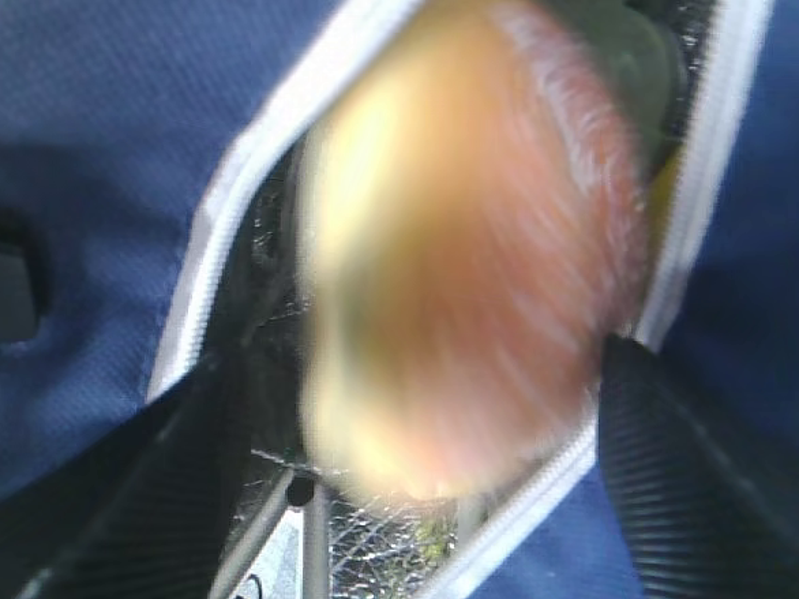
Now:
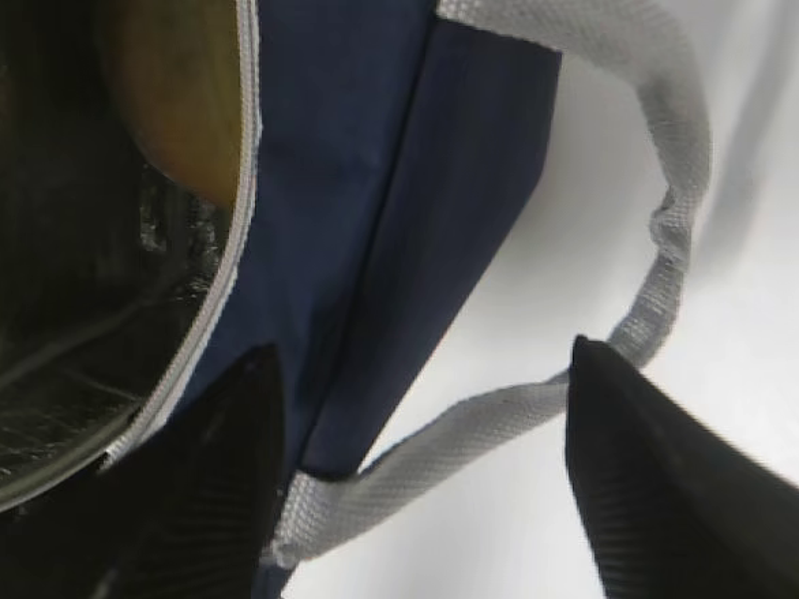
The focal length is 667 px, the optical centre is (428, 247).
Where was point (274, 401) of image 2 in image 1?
on the gripper
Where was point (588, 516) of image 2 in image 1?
on the gripper
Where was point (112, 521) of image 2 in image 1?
on the gripper
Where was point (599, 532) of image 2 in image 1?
on the gripper
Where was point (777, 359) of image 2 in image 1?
out of view
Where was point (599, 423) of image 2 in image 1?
on the gripper
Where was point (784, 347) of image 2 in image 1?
out of view
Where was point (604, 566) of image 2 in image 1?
on the gripper
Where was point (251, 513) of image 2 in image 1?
on the gripper
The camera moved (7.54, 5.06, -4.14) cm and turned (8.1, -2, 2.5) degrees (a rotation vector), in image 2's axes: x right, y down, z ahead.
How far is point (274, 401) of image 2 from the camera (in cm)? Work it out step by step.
Same point in image 1: it moves with the camera, so can't triangulate
Estimated depth: about 11.2 cm
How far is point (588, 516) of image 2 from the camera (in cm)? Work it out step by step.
Same point in image 1: it moves with the camera, so can't triangulate
Estimated depth: about 10.6 cm
